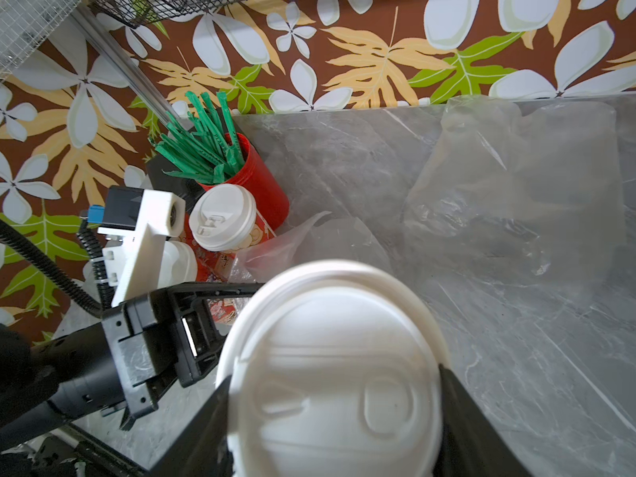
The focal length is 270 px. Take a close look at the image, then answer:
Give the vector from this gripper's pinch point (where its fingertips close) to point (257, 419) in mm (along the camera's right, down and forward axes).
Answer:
(-20, 0, -14)

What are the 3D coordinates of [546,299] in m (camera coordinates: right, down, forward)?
(0.307, 0.076, 0.354)

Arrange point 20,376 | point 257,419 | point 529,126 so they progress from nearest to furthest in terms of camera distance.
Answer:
point 257,419, point 20,376, point 529,126

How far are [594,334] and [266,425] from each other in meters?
0.436

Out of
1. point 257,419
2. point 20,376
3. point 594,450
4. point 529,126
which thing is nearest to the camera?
point 257,419

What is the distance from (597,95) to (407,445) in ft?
2.188

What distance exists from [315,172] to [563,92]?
18.90 inches

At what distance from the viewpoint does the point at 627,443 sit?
0.916 feet

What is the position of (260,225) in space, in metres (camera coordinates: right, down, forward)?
(-0.079, -0.018, 0.376)

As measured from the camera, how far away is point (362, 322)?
0.085 meters

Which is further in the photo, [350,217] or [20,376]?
[350,217]

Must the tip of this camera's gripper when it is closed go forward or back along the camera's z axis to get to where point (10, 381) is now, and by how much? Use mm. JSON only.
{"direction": "forward", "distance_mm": 59}

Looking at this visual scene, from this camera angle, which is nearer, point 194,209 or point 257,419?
point 257,419

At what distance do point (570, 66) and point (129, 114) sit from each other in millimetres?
998

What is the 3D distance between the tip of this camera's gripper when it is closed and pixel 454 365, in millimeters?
333

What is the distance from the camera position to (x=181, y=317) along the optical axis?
0.193 metres

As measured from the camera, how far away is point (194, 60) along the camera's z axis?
2.143ft

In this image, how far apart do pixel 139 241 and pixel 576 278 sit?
1.591 ft

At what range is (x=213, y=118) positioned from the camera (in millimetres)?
434

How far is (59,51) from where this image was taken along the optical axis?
0.597 m

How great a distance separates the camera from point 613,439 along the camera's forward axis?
28.4 cm

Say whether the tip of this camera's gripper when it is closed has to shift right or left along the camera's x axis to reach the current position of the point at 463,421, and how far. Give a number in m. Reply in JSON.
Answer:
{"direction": "right", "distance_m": 0.038}

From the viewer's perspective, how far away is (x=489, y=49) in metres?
0.460

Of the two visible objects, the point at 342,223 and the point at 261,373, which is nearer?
the point at 261,373

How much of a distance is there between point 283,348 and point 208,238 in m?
0.274

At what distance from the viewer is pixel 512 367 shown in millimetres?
335

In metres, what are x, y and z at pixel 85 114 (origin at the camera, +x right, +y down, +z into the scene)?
(-0.559, -0.279, 0.653)
